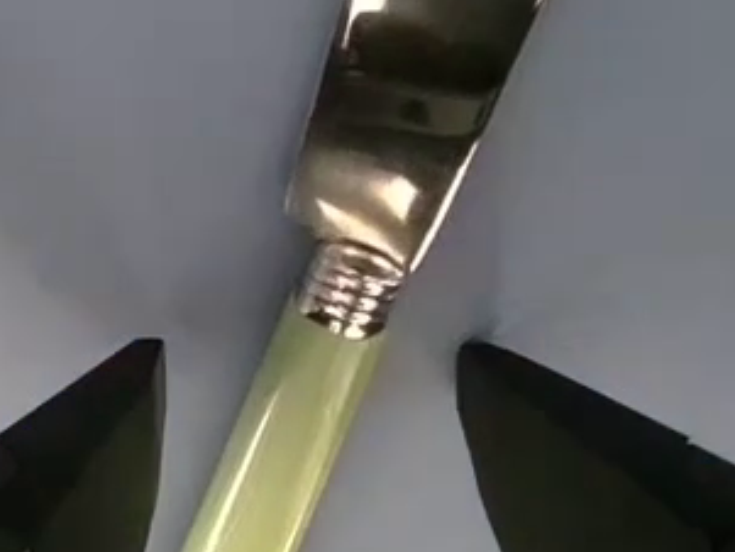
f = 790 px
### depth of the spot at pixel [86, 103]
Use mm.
Roughly 89 millimetres from the viewpoint.

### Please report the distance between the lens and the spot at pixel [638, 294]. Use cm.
11.1 centimetres.

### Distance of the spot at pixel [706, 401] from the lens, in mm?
It's roughly 123 millimetres from the lens.

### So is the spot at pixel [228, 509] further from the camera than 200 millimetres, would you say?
no

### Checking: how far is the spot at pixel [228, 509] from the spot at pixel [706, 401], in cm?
They're about 7.1 centimetres apart.

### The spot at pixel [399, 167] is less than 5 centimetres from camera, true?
no

